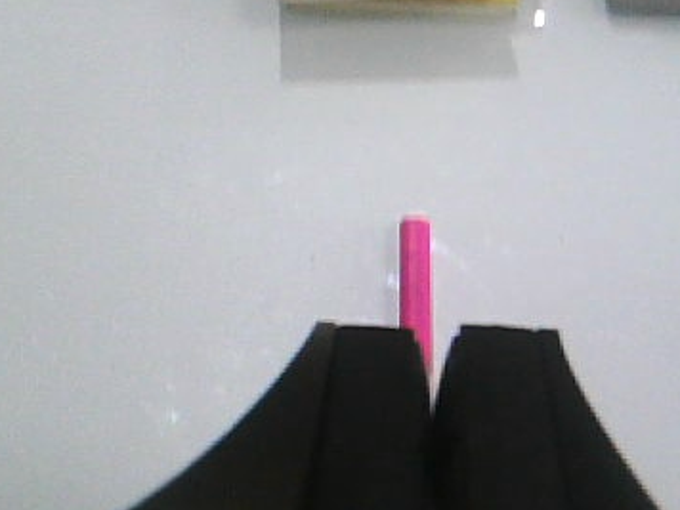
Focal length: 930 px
[request] Quick one: depth of pixel x=148, y=197?
[reply] 0.517 m
[request] Quick one: depth of pixel x=0, y=60?
[reply] 0.594 m
[request] Quick one: depth of pixel x=669, y=402?
[reply] 0.420 m
[request] Quick one: depth of pixel x=283, y=230?
[reply] 0.496 m
[request] Quick one: depth of pixel x=167, y=146?
[reply] 0.541 m
[request] Quick one: depth of pixel x=258, y=388?
[reply] 0.438 m
